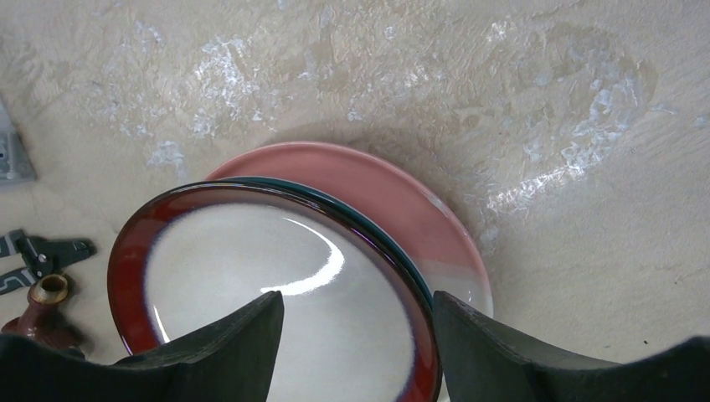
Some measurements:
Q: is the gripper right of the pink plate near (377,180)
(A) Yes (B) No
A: B
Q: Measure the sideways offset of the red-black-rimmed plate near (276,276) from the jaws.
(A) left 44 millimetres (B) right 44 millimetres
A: A
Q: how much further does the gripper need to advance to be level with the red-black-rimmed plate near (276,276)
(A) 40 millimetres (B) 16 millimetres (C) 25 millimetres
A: A
